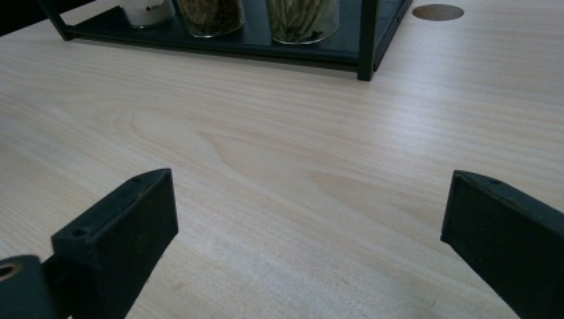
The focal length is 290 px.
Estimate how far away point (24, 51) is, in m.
0.358
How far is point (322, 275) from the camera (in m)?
0.122
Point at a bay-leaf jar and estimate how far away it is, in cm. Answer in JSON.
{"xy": [212, 16], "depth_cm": 28.4}
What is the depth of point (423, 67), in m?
0.227
